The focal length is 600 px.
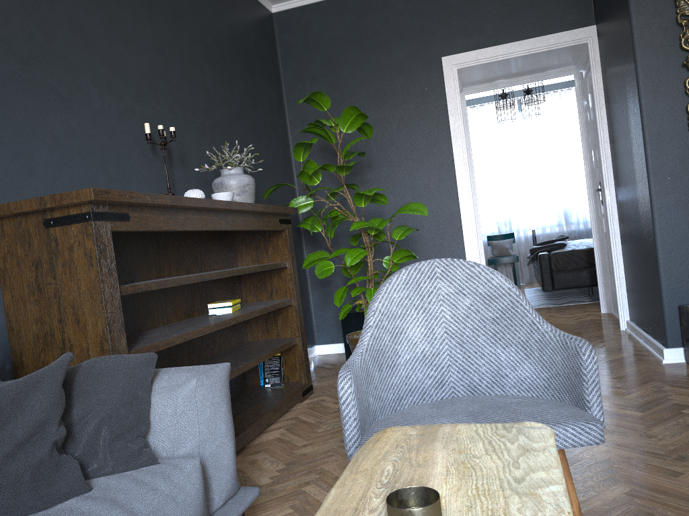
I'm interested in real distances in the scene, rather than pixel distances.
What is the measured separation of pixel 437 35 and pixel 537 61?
0.93 metres

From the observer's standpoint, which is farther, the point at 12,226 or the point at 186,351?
the point at 186,351

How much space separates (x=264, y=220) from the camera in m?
3.30

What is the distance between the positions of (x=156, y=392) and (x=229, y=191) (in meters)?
1.84

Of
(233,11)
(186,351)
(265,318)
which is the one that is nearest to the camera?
(186,351)

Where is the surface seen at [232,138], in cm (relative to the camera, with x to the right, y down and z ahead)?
(-76, -87, 403)

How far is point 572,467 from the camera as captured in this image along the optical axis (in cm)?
212

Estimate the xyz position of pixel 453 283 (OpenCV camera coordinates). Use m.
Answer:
(0.32, 0.05, 1.76)

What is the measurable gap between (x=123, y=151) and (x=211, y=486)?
6.01 feet

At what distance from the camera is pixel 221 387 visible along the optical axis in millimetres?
1661

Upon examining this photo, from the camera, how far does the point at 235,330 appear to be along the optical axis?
3654 mm

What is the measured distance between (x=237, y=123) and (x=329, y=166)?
0.83 m

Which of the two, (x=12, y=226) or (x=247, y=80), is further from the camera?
(x=247, y=80)

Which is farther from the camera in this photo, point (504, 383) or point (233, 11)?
point (233, 11)

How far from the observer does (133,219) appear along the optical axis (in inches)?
84.7

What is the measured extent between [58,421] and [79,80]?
1.82m

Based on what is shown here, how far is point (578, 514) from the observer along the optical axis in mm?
1547

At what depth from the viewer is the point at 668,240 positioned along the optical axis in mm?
3360

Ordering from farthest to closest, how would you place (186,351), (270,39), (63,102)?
(270,39), (186,351), (63,102)

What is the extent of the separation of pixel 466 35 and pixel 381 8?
28.8 inches

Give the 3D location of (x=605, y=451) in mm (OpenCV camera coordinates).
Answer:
(975, 688, 2225)

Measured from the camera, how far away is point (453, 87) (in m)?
4.69

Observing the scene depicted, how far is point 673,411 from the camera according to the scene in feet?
8.43
